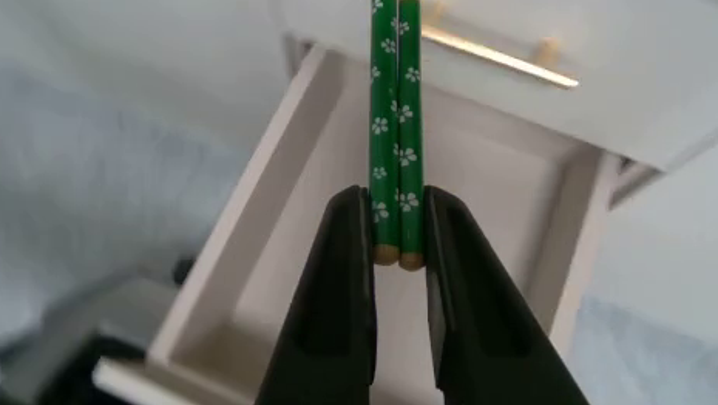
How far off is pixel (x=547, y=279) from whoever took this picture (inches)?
21.1 inches.
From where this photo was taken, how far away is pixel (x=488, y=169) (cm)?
64.5 centimetres.
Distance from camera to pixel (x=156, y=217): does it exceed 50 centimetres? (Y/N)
Y.
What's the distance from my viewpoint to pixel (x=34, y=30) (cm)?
79.7 centimetres.
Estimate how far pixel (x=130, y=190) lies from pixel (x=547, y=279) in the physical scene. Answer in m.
0.839 metres.
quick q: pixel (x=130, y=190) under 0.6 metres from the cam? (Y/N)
N.
